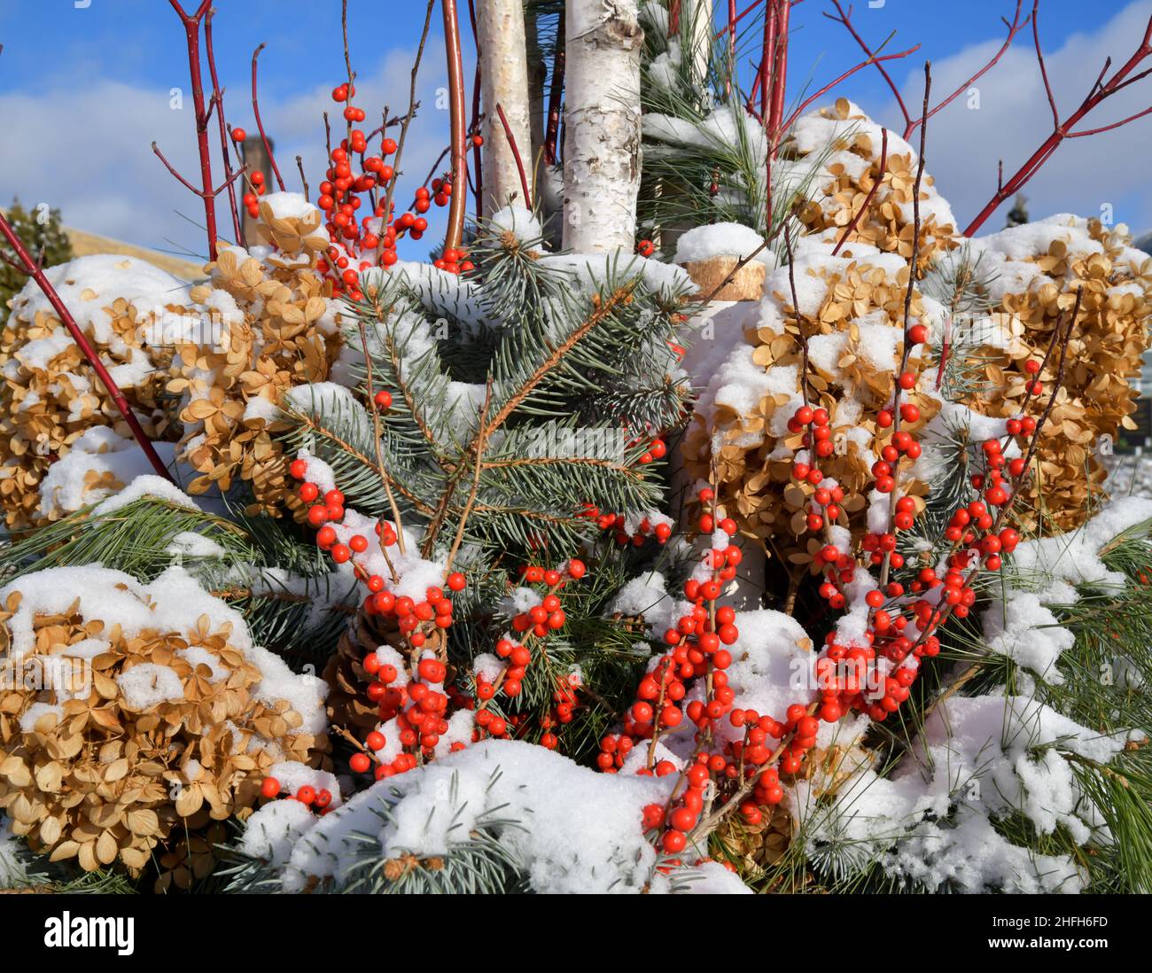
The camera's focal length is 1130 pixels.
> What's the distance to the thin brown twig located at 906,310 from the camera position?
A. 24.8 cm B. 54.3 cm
B
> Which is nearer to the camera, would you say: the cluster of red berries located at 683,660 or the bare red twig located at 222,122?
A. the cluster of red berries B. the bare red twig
A
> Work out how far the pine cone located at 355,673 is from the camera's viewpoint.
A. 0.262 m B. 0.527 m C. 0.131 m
B
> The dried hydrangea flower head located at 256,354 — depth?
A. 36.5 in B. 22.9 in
B
